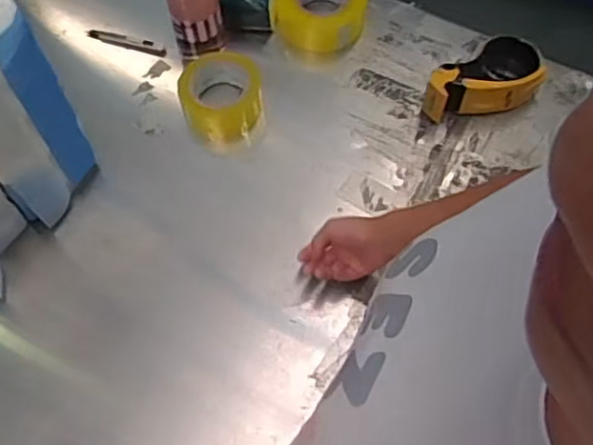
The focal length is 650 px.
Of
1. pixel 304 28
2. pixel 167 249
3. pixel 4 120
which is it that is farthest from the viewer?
pixel 304 28

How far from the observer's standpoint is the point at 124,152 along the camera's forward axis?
0.931 meters

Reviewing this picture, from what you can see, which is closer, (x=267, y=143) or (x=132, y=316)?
(x=132, y=316)

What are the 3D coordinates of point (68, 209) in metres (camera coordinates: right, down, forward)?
(-0.321, -0.019, 0.898)

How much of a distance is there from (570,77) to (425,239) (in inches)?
28.05

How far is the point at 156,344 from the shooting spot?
31.56 inches

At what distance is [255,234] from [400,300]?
1.728 feet

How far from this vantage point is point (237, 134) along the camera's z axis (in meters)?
0.936

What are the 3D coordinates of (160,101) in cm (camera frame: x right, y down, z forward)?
(-20.4, -18.2, 96.5)

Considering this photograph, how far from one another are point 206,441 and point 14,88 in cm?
45.5

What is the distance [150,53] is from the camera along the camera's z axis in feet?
3.257

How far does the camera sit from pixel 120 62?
98.3cm

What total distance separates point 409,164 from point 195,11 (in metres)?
0.369

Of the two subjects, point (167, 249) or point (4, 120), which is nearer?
point (4, 120)

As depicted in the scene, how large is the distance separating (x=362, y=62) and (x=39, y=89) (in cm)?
48.4

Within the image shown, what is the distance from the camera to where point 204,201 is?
90.4cm

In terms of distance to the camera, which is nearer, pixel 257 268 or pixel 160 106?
pixel 257 268

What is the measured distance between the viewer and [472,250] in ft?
1.177

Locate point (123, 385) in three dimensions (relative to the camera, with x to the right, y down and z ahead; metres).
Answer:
(-0.210, 0.198, 0.786)

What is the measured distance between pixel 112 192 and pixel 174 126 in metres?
0.135

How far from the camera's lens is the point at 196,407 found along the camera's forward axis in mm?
771

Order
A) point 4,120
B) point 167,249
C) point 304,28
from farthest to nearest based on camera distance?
point 304,28 > point 167,249 > point 4,120

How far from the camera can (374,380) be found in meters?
0.343
